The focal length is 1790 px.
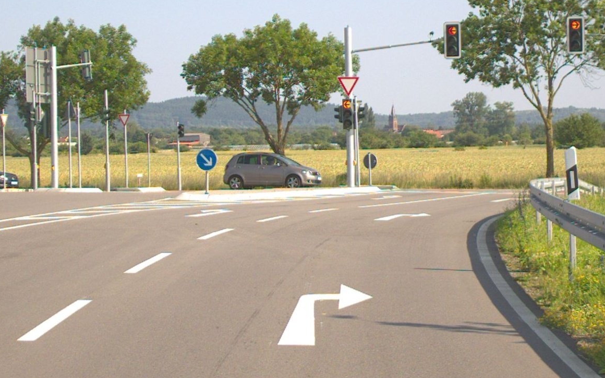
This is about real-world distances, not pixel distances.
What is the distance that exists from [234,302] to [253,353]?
355 centimetres

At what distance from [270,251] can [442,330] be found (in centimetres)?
861

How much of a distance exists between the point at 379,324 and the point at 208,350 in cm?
210

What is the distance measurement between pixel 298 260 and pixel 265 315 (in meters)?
6.14

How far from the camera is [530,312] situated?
14941 mm

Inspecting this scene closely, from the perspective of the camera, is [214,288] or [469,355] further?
[214,288]

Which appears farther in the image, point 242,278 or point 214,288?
point 242,278

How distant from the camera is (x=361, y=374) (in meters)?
11.1

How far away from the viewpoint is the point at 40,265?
19.6 meters

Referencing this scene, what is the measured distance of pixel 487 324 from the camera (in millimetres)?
13968

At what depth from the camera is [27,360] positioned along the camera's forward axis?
11.6 metres

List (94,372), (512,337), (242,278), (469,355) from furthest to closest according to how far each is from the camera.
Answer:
(242,278)
(512,337)
(469,355)
(94,372)

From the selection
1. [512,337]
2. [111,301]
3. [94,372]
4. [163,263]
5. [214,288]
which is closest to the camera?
[94,372]

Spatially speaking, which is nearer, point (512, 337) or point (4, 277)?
point (512, 337)

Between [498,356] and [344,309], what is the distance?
3.24 meters

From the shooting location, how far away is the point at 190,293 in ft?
53.5

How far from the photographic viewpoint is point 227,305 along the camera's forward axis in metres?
15.2

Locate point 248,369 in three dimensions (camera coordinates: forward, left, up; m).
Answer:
(11.17, 0.34, -1.12)

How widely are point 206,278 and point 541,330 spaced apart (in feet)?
17.3

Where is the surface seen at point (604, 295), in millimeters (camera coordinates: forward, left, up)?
(15648, -2636, -922)

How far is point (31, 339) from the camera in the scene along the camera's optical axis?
42.2ft

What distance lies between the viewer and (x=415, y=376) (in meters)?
11.0

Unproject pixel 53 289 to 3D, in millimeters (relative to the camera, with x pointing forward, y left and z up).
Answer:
(16623, 2308, -930)
